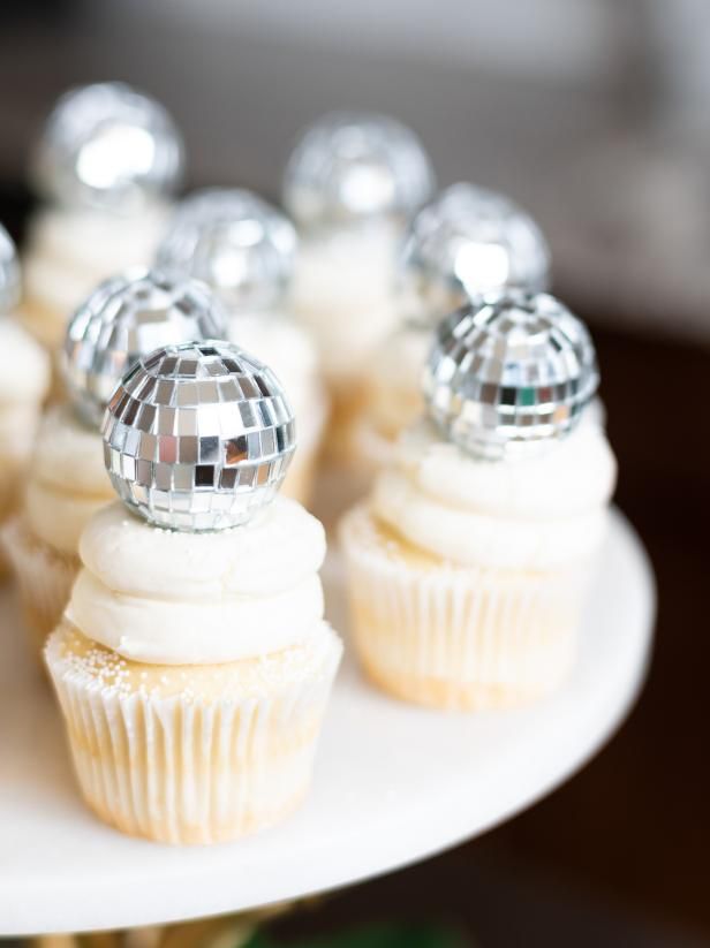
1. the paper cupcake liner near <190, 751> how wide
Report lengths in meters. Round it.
0.06 meters
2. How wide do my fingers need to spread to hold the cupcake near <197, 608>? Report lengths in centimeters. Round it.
6 centimeters
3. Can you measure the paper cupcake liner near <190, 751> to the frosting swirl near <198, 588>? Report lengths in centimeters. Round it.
4 centimeters
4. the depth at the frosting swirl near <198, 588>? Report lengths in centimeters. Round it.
50 centimeters
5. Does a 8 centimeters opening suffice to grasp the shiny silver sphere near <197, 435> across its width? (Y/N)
Y
